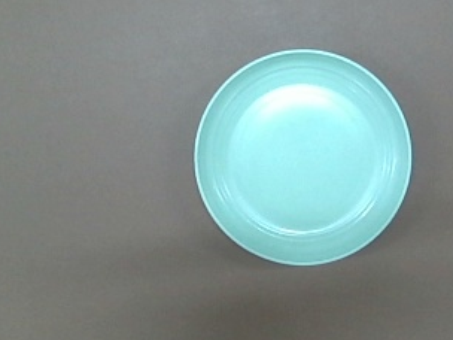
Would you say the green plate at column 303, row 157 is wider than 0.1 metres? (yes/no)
yes
